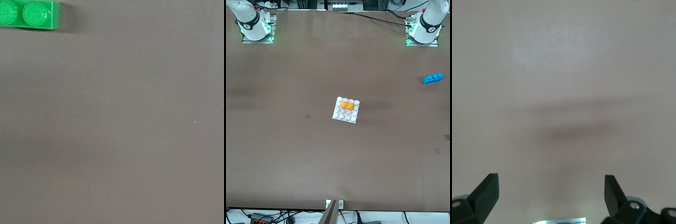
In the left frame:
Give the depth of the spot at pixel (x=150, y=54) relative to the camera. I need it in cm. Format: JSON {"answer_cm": 50.1}
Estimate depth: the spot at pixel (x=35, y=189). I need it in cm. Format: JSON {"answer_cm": 54.8}
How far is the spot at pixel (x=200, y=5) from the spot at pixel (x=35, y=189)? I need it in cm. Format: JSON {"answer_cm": 30.5}
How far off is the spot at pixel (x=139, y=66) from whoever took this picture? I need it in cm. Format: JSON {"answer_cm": 50.5}
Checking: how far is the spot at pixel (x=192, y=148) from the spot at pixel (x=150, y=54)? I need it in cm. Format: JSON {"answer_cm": 12.7}
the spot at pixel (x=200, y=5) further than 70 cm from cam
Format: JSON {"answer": false}
